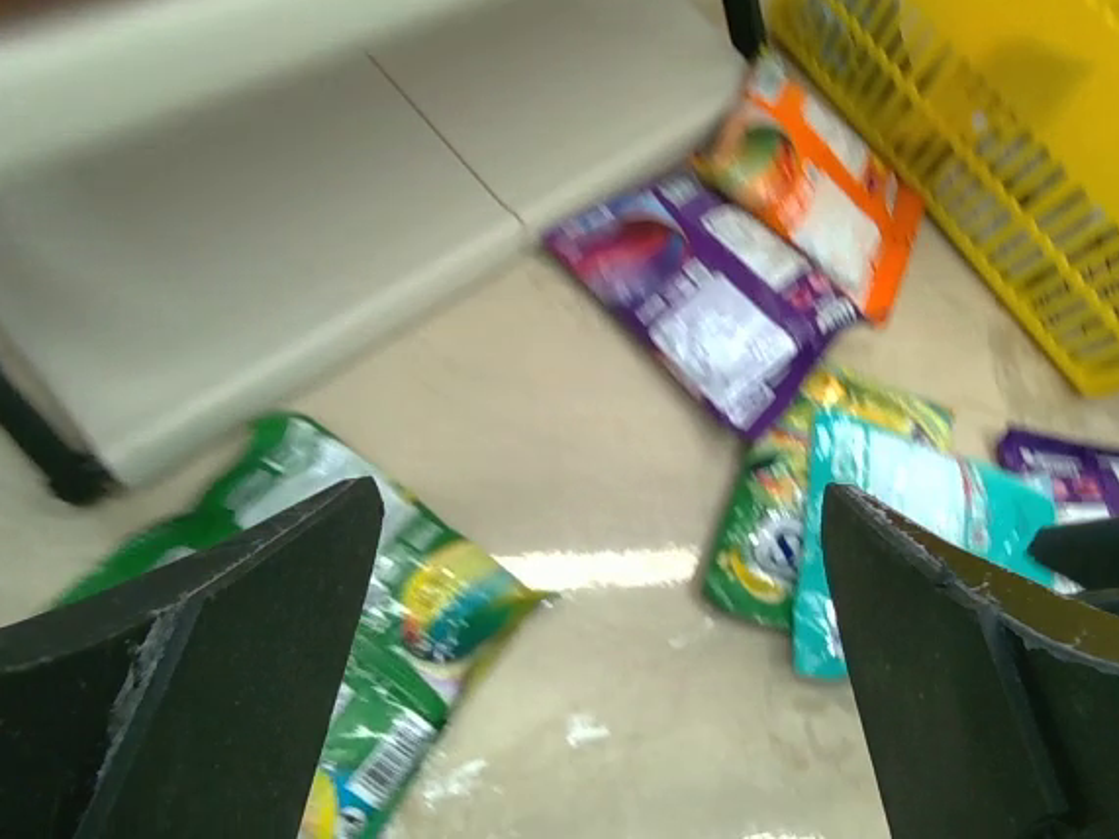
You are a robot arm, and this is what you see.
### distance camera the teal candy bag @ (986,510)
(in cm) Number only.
42.0

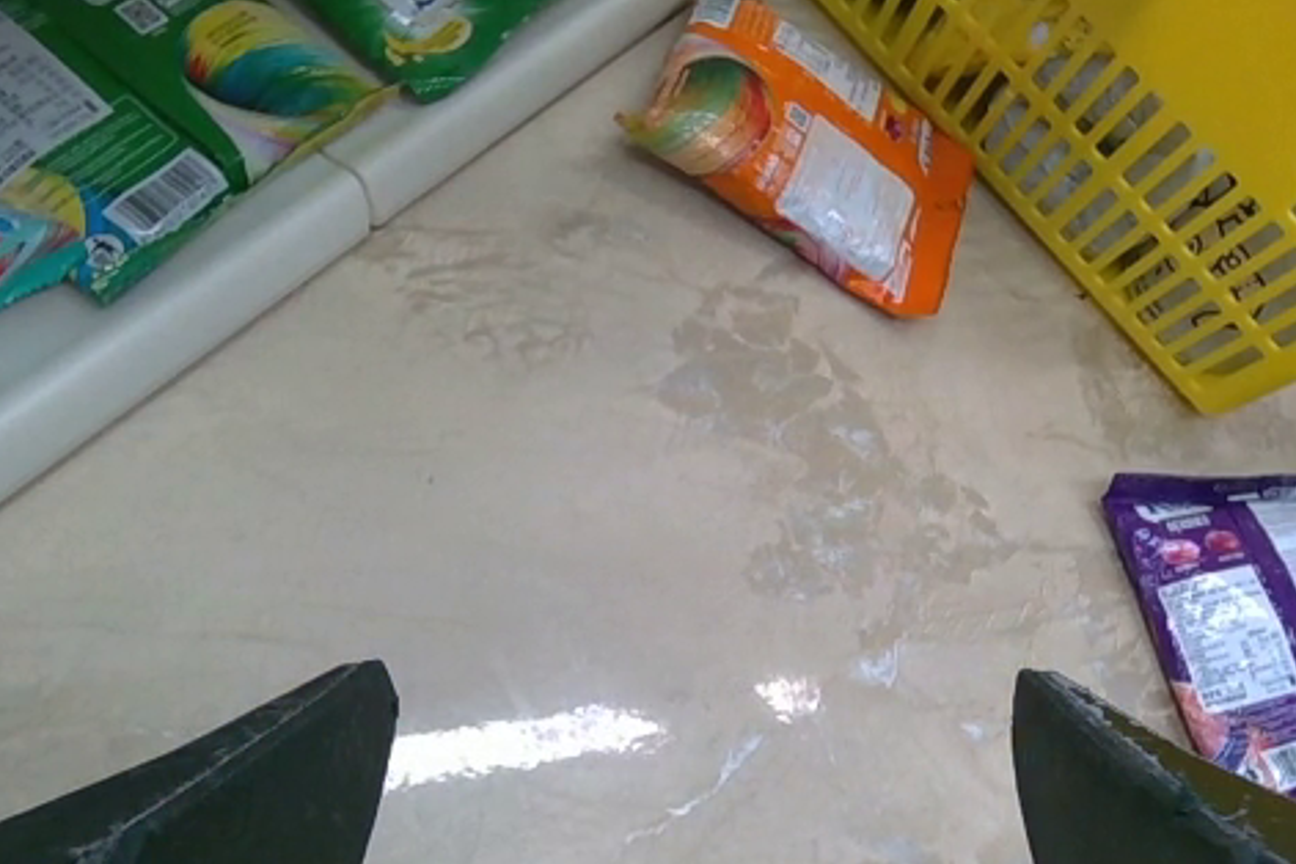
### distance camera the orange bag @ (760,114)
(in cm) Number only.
46.2

